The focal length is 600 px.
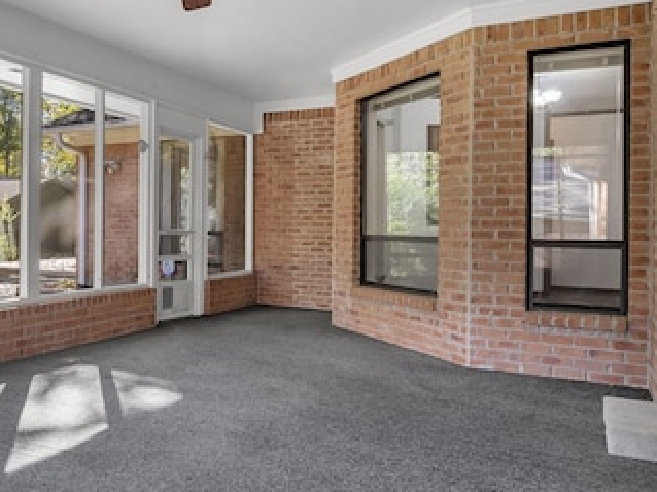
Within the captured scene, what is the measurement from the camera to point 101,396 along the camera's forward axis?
3.77 metres

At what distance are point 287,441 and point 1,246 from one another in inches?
117

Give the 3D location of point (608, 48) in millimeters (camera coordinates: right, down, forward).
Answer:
(2038, -1499, 4948)

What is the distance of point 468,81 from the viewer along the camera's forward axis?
5124 mm

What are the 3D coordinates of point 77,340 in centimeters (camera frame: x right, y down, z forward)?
(-234, 88, 524)

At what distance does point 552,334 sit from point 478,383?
0.75m

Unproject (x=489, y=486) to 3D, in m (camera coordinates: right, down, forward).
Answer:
(0.67, 1.05, 2.85)

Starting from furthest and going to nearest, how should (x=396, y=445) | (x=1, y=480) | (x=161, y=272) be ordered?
1. (x=161, y=272)
2. (x=396, y=445)
3. (x=1, y=480)

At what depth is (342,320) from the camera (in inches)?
263

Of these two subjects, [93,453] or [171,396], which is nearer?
[93,453]

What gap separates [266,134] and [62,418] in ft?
18.7

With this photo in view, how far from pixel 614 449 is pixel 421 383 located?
1.43 meters

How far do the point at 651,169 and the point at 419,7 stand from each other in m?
2.06

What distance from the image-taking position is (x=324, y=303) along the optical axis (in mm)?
8066

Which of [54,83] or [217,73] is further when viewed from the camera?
[217,73]

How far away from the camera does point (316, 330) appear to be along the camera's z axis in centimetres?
650

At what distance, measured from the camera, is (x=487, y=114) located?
200 inches

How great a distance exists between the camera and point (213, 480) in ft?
8.69

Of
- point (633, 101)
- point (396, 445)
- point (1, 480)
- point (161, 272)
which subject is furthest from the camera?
point (161, 272)

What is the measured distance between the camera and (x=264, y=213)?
8.25 m

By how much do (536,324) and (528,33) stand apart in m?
2.24

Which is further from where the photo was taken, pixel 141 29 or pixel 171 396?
pixel 141 29

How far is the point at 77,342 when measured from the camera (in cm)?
524
